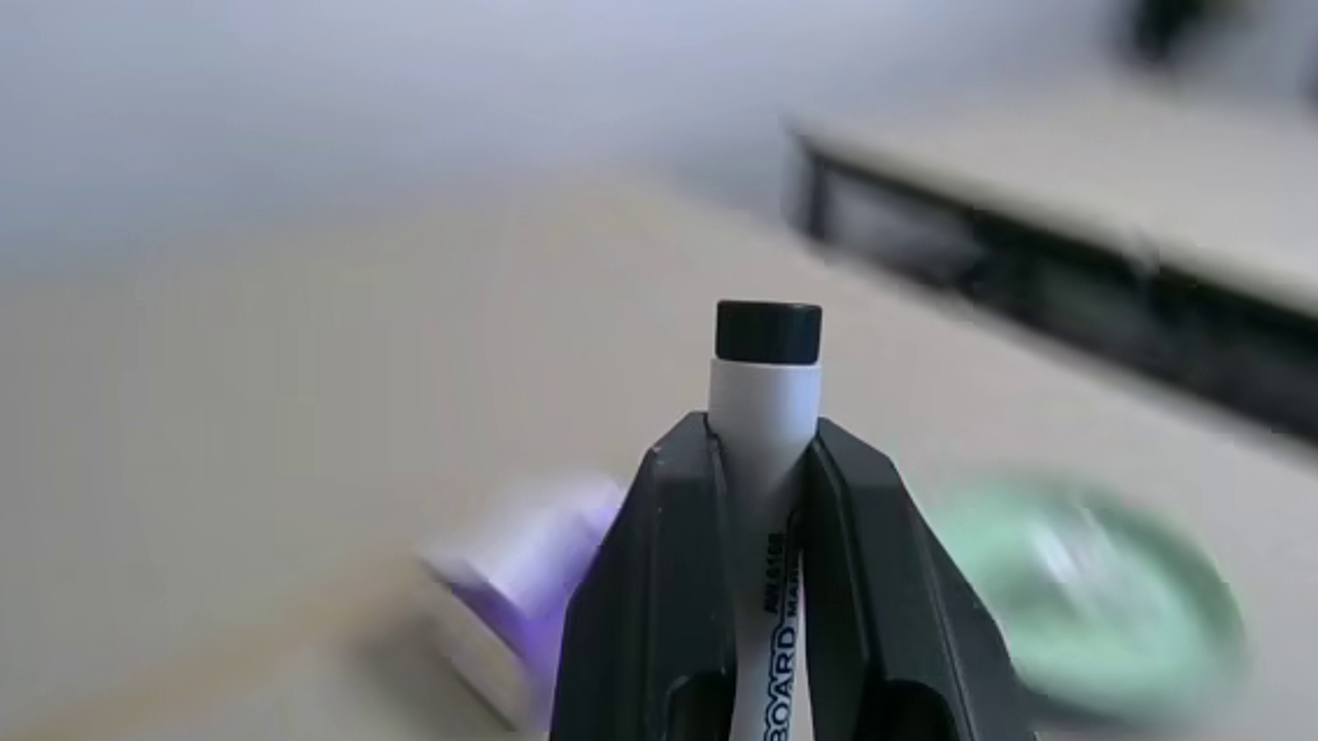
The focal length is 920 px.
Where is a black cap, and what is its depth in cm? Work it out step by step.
Position in the image: (769, 332)
Opposite edges: (716, 333), (820, 333)
Size in pixels = 820 - 716 = 104 px
Physical size ≈ 1.4 cm
Distance = focal length · physical size / size in pixels = 920 · 1.4 / 104 = 12.4 cm
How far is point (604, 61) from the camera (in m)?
1.309
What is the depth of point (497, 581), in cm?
45.0
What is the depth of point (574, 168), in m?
1.214
